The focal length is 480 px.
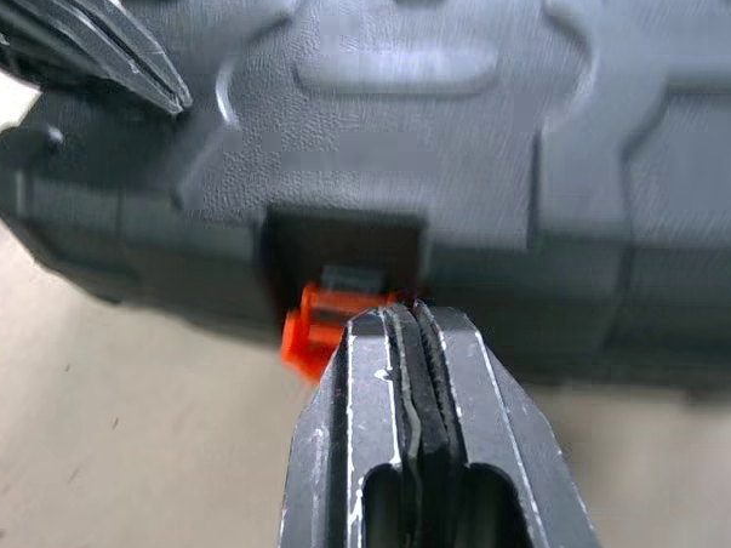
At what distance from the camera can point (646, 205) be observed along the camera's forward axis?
0.089 m

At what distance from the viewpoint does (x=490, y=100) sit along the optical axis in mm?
107

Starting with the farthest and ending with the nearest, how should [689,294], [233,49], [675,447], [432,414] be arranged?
1. [233,49]
2. [675,447]
3. [689,294]
4. [432,414]

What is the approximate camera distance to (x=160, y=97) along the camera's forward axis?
0.407ft

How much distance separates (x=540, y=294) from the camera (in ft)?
0.305

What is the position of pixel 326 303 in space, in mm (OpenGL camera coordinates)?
(-9, -7, -111)

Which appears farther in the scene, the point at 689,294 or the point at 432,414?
the point at 689,294

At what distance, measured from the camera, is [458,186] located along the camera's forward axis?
98 mm

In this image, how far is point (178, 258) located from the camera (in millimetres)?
115

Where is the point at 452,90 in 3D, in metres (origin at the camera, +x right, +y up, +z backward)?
(0.020, 0.043, -0.111)

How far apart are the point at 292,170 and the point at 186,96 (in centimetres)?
4.5

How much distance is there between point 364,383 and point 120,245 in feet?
0.278

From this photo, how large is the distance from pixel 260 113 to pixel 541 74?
0.223ft

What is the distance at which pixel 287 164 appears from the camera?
0.110 m

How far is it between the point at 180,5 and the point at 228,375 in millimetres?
121

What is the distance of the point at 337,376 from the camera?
71 millimetres

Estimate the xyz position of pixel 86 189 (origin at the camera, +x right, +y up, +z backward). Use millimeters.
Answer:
(-71, 22, -119)

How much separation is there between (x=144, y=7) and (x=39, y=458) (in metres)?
0.148

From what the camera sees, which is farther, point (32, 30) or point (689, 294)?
point (32, 30)

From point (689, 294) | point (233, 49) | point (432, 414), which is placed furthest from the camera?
point (233, 49)

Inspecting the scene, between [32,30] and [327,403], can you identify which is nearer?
[327,403]

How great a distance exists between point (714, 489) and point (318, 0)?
16.0 centimetres

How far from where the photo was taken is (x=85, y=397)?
0.496 ft
